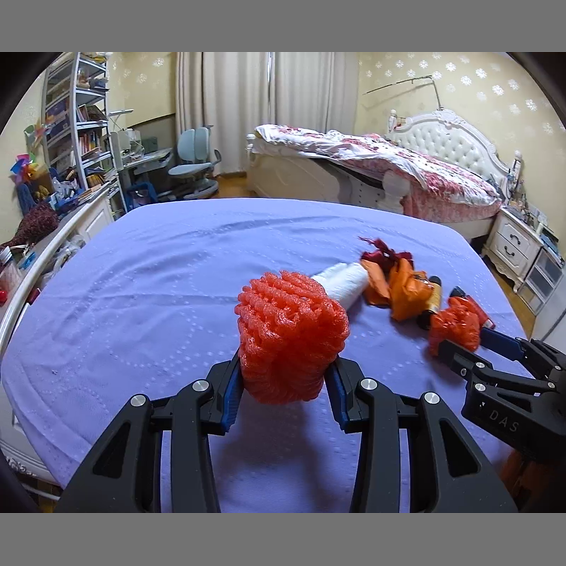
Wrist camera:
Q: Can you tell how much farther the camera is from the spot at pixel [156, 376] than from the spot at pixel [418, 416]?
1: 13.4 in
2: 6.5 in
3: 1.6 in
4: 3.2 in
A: 4
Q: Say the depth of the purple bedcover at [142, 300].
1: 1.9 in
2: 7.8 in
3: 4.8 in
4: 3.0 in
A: 2
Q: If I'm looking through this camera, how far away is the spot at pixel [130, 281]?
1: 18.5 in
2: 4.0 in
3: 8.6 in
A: 3
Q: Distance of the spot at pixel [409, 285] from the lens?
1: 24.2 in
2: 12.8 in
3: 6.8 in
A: 3
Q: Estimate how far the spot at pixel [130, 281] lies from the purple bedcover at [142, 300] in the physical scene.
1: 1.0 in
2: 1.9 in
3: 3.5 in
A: 2
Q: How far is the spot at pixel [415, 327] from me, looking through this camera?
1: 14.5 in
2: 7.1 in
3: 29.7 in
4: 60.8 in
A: 2
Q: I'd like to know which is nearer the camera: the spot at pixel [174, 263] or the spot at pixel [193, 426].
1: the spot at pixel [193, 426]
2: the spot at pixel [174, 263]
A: 1
